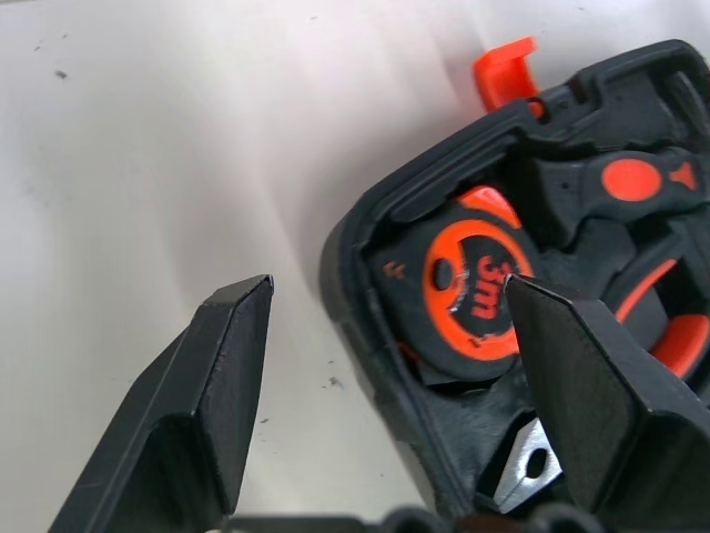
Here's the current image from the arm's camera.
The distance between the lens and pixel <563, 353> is 7.8 cm.
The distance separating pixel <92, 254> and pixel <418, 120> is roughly 12.8 cm.
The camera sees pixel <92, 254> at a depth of 12.8 cm.
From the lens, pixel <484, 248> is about 14.8 cm away.
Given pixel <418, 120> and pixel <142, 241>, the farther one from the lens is pixel <418, 120>.
